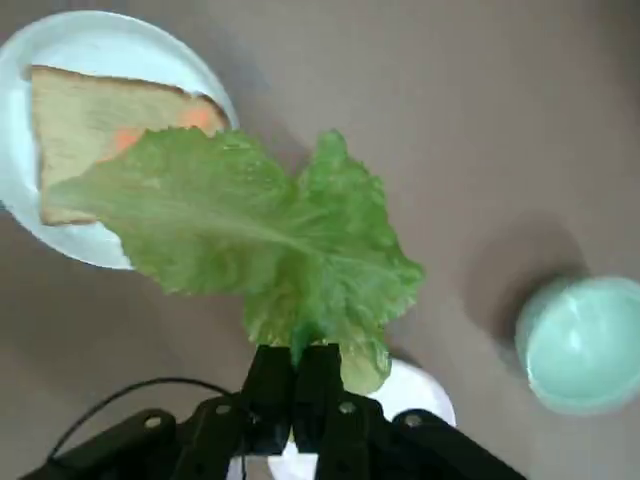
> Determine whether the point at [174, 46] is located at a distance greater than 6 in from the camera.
Yes
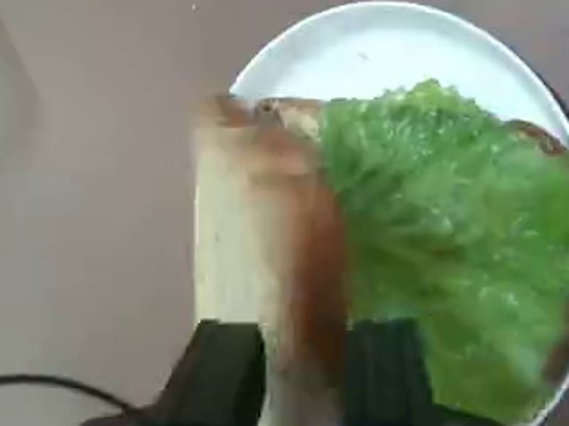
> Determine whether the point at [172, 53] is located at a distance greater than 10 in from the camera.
Yes
